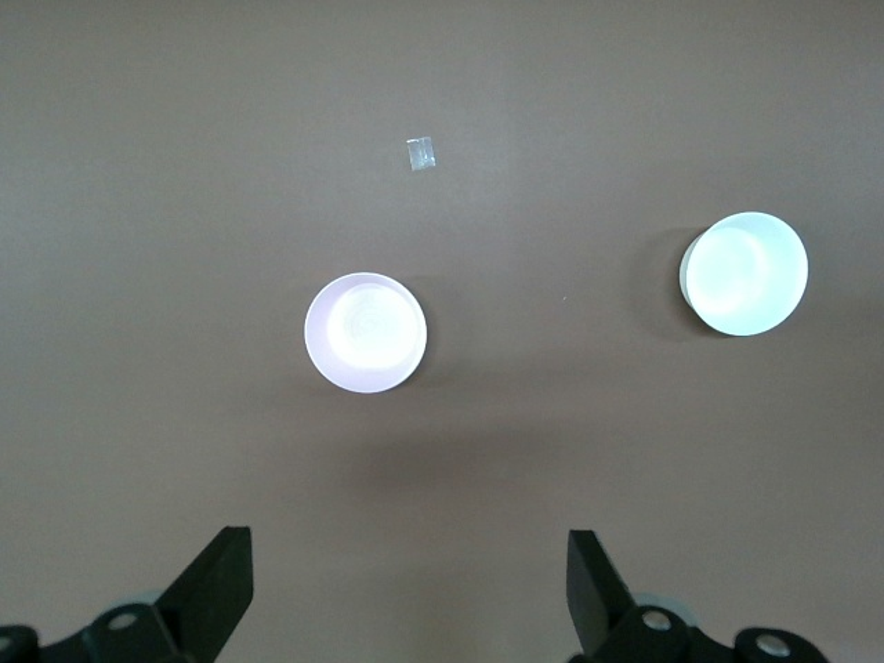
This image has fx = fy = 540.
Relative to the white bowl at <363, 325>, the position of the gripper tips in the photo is lower.
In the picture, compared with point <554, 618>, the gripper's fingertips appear higher.
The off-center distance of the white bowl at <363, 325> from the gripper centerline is 77 mm left.
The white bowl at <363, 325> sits 566 mm from the camera.
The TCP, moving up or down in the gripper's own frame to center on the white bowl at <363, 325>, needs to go 40 mm up.
